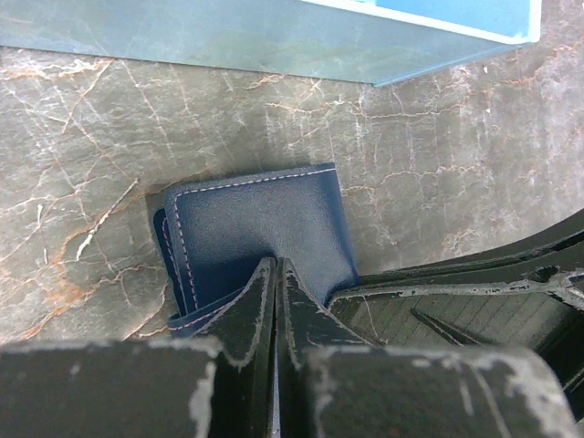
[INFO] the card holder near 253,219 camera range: 149 millimeters
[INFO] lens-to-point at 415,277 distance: 157 millimeters
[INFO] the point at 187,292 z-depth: 140 millimeters
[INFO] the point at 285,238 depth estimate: 155 millimeters
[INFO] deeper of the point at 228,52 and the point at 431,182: the point at 431,182
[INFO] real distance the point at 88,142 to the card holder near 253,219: 64 millimeters
